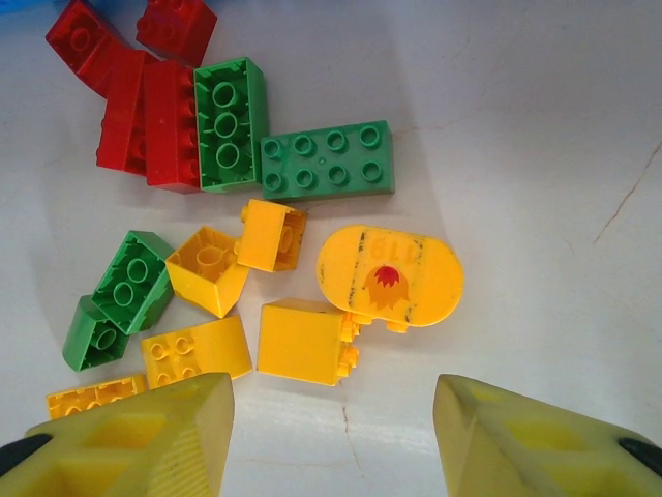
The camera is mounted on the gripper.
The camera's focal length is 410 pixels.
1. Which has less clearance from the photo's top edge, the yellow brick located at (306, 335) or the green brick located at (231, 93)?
the green brick
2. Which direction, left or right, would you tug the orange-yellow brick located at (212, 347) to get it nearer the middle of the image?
right
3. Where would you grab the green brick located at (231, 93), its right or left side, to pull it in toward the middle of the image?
right
